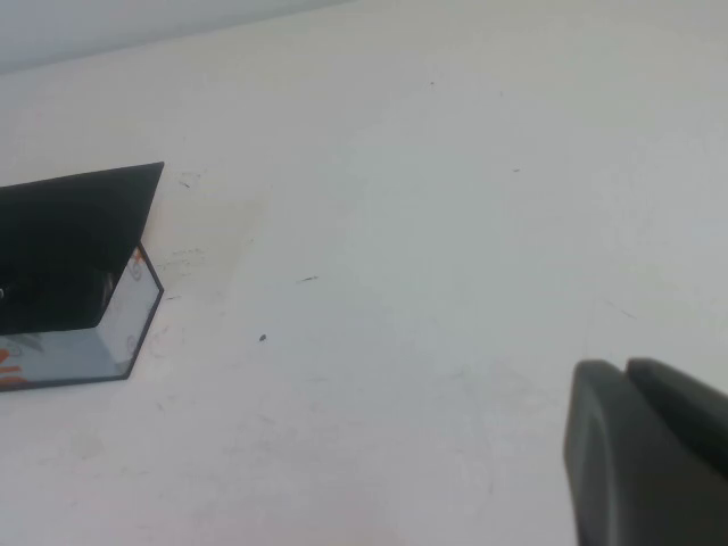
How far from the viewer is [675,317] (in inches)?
12.08

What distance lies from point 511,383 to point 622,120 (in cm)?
23.3

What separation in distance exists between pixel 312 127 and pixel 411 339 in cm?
25.2

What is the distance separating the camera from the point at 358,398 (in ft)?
1.019

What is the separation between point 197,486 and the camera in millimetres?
292

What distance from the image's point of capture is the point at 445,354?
320 millimetres

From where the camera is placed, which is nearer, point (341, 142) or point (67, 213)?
point (67, 213)

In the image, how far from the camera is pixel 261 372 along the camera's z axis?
338 mm

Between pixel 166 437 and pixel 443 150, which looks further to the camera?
pixel 443 150

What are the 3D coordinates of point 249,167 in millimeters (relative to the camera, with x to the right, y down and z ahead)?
(-81, -87, 499)

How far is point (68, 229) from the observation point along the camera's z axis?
39.4 cm

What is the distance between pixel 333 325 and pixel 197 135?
273 mm

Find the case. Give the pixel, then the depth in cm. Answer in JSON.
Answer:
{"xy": [126, 324], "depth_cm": 36.2}

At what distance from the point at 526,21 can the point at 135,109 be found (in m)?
0.348

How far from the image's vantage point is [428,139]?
479 mm

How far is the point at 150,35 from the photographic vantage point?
70.9 centimetres

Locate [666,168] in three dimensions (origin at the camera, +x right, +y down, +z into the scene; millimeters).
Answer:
(173, -68, 395)

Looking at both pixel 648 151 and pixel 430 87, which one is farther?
pixel 430 87
